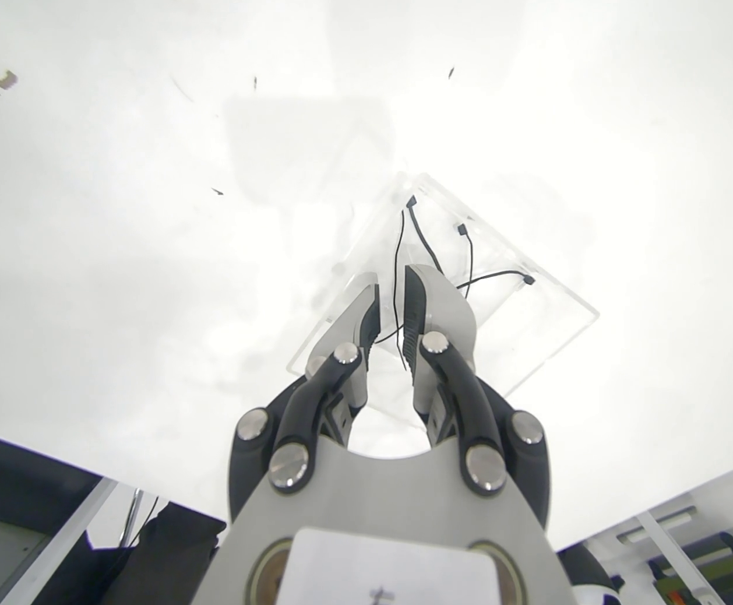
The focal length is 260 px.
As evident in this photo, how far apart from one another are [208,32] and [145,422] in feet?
0.739

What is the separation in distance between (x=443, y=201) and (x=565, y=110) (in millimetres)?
62

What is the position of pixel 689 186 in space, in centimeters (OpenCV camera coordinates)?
(15.7, -5.7, 10.7)

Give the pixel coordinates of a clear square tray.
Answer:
(538, 336)

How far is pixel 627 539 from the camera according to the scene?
1.685 m

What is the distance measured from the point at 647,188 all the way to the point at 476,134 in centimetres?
9.0

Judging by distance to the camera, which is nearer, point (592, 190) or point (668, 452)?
point (592, 190)

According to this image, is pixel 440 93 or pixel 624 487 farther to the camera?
pixel 624 487

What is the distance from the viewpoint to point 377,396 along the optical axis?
0.183m

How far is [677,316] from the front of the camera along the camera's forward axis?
0.142 m

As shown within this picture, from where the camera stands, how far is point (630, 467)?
0.216 meters

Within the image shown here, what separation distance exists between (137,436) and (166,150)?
0.195m

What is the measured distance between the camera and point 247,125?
0.353 ft

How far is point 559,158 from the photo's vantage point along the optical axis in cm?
10.5

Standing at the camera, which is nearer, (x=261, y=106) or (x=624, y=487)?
(x=261, y=106)

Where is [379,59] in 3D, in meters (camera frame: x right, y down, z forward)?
(0.005, -0.095, 0.093)

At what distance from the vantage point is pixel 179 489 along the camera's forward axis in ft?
0.768

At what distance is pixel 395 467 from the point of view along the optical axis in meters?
0.061
